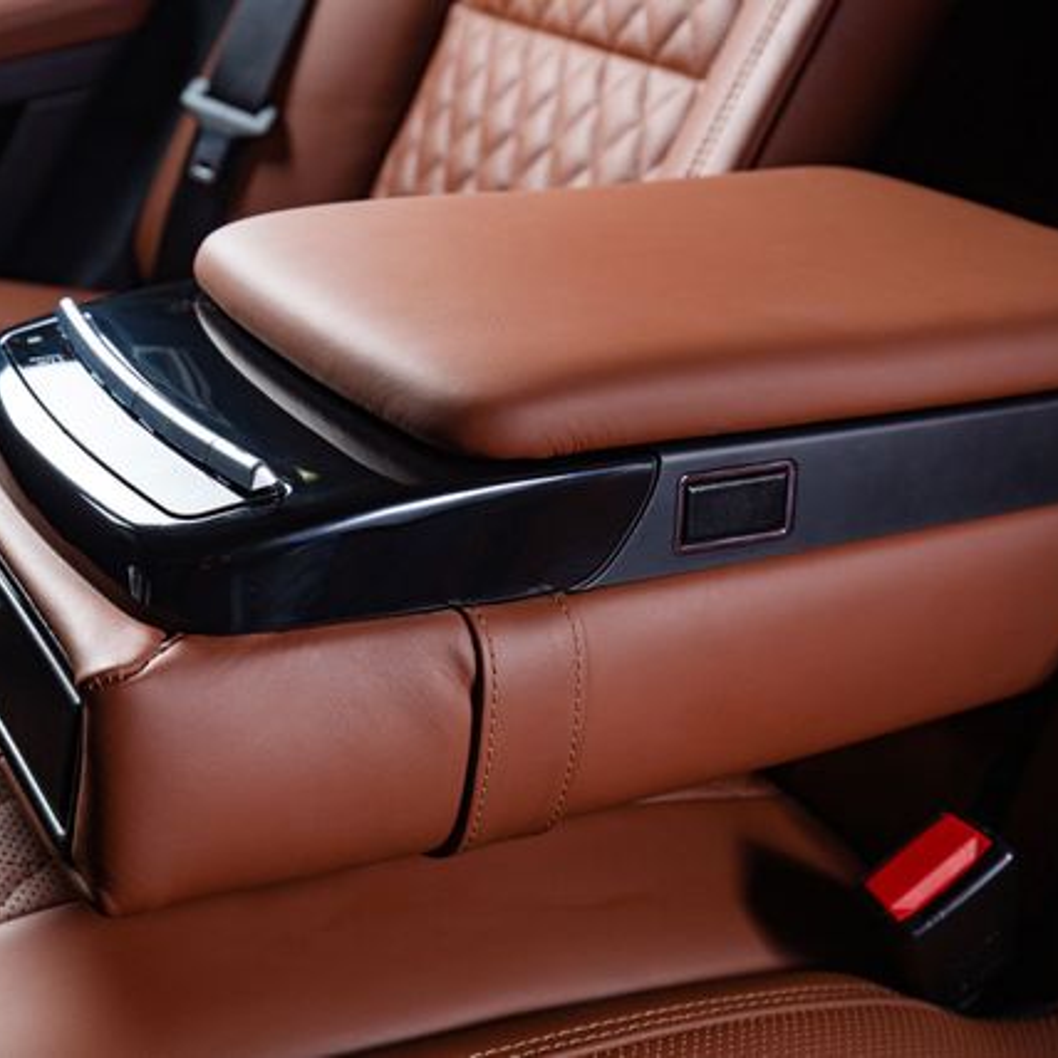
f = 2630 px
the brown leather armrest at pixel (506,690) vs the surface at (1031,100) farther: the surface at (1031,100)
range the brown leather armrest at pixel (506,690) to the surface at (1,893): 28cm
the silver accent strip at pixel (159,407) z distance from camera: 116cm
